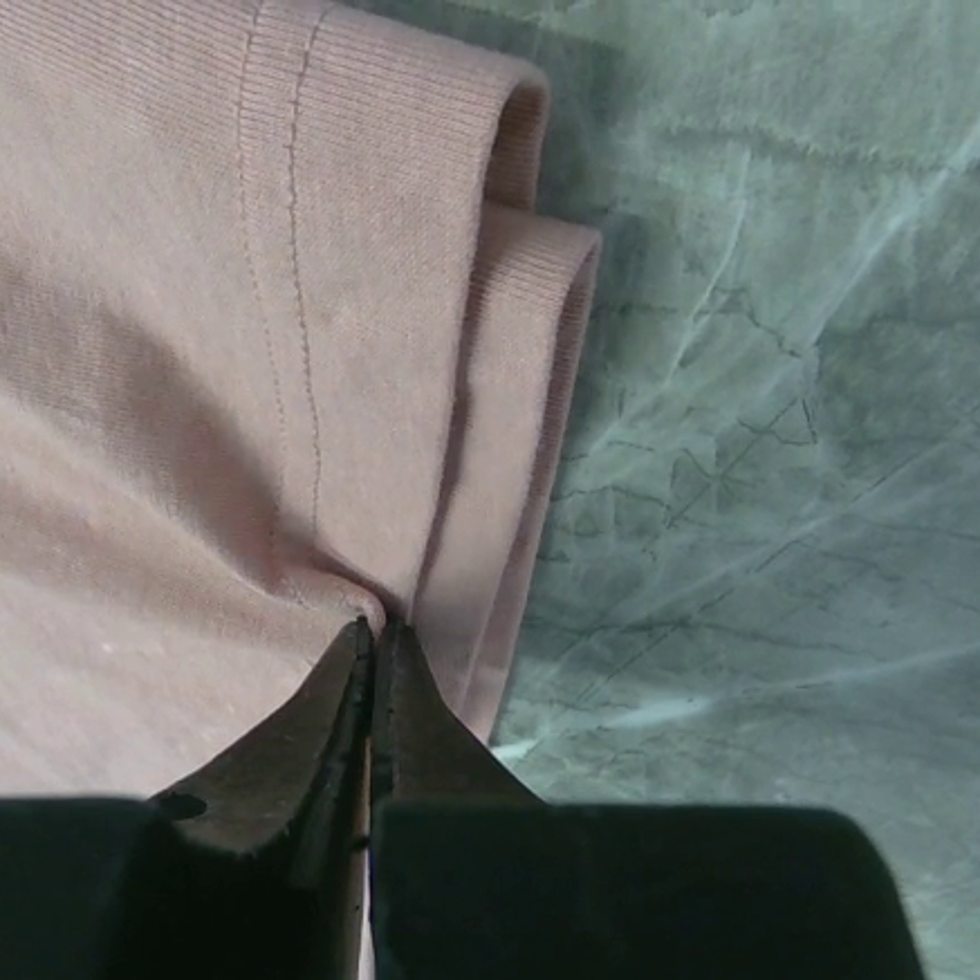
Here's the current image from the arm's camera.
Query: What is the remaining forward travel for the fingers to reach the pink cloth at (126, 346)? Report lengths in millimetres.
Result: 25 millimetres.
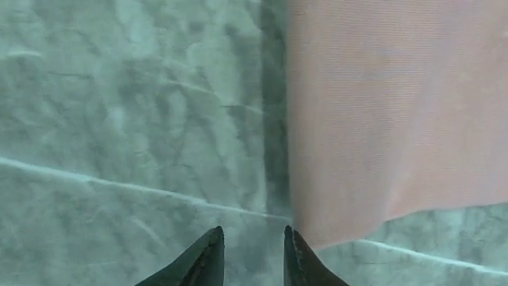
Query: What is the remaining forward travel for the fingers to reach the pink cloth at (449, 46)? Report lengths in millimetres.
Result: 70 millimetres.
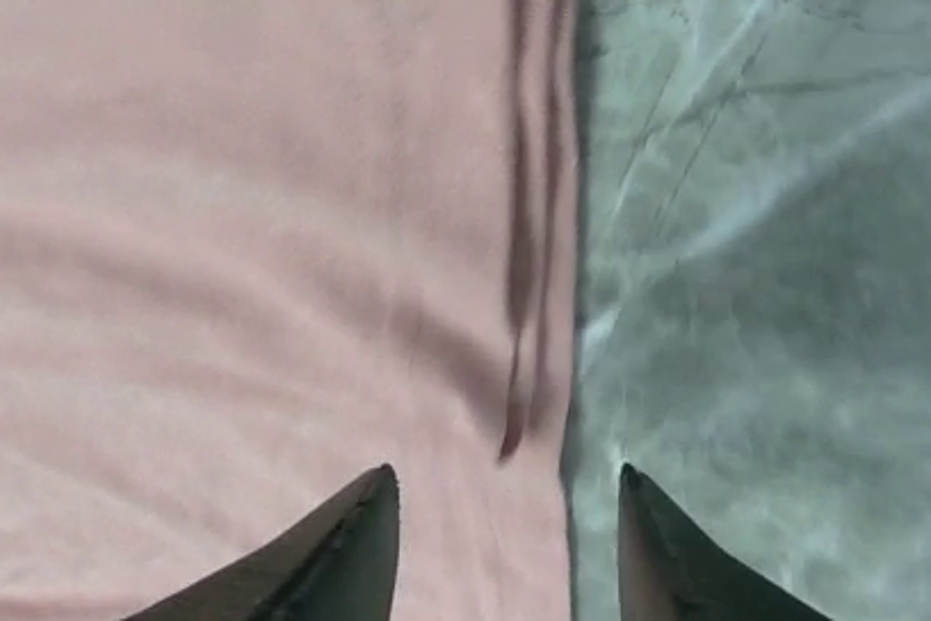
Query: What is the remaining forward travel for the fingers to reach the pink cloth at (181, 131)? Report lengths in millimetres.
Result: 56 millimetres.
